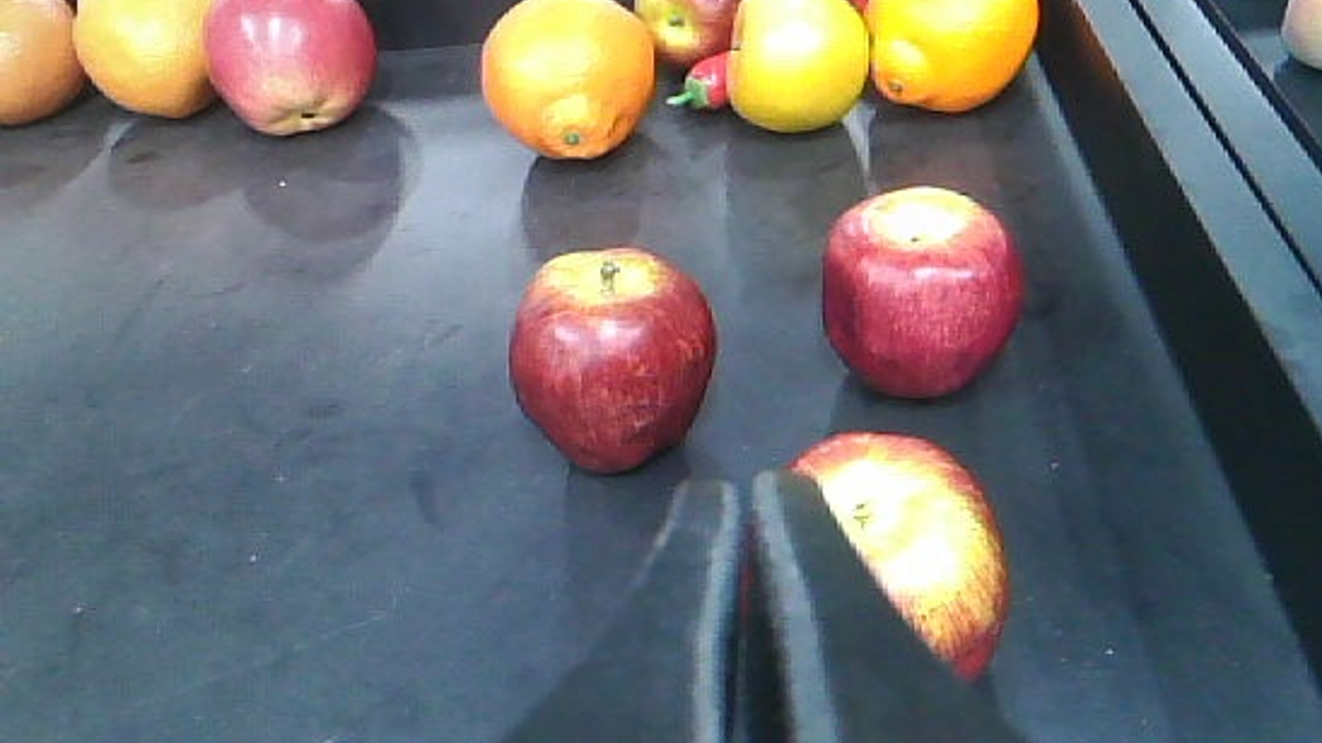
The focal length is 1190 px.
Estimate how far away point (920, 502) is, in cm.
32.7
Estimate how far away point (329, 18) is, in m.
0.702
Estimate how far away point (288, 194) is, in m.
0.678
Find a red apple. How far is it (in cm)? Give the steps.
Pixel: (613, 341)
Edges: (577, 464), (641, 252)
Span in the image = √((641 - 577)² + (464 - 252)²) = 221 px
Physical span ≈ 8.2 cm
Distance = focal length × physical span / span in the image = 1190 × 8.2 / 221 = 44.2 cm
